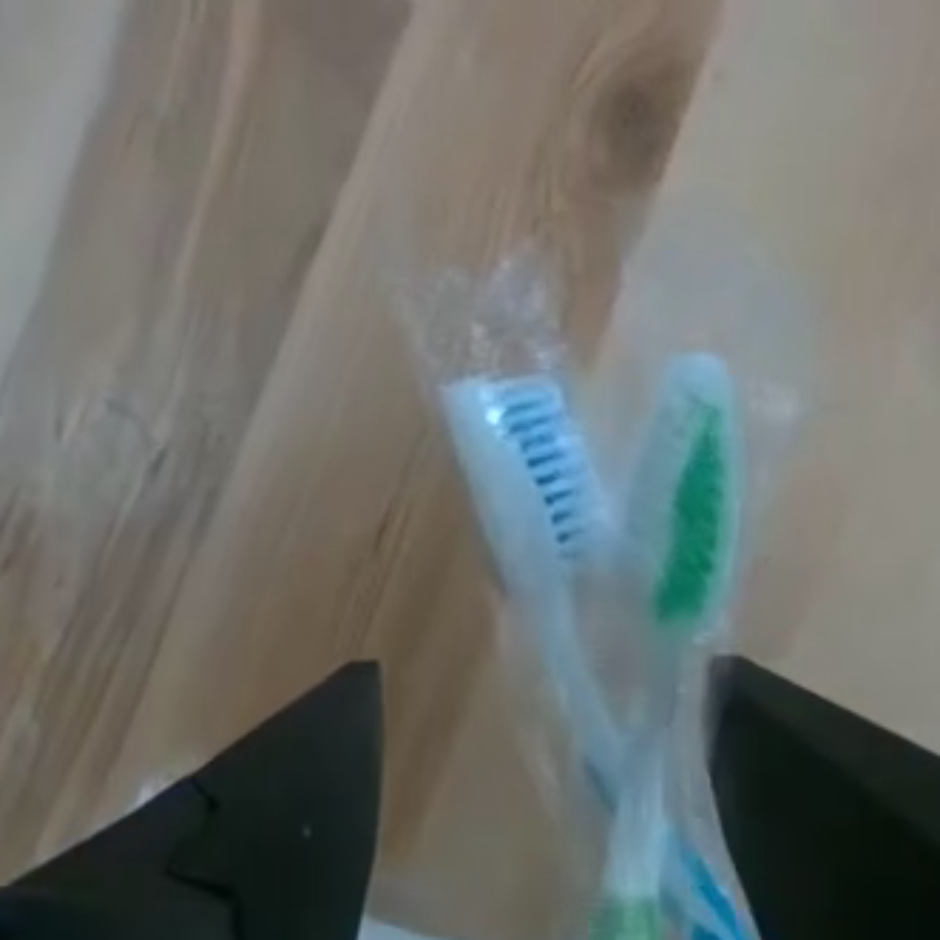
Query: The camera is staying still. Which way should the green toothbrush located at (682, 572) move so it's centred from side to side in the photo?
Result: left
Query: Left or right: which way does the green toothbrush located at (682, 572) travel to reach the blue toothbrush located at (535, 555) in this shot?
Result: left
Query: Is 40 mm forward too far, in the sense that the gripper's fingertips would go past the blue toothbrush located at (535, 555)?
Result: Yes.
